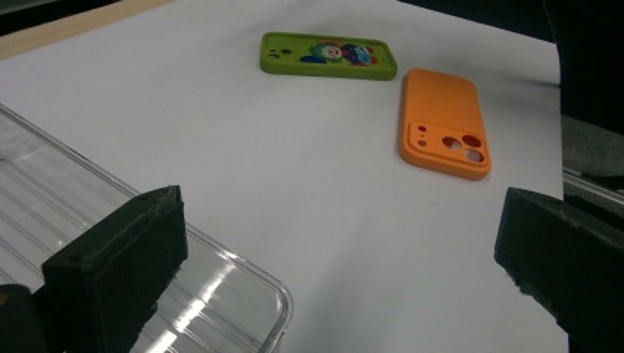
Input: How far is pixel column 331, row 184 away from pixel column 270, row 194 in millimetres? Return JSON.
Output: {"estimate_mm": 47}
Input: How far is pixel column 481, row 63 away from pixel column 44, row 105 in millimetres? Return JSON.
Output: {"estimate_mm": 477}
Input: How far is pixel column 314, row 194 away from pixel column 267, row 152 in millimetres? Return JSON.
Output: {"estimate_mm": 55}
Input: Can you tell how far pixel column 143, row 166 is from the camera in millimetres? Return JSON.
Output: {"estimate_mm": 230}
